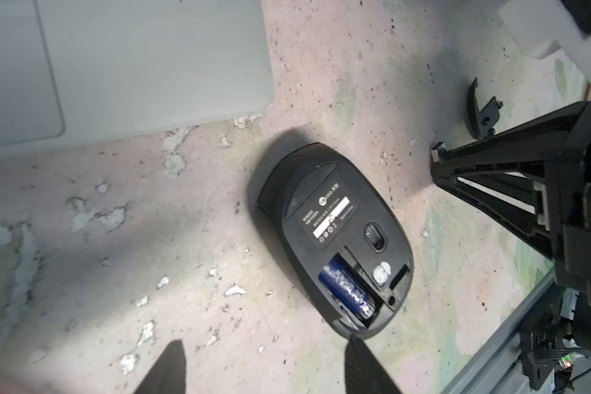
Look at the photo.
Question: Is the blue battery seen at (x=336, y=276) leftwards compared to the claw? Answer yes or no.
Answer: no

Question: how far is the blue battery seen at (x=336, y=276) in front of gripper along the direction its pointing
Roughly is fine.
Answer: ~5cm

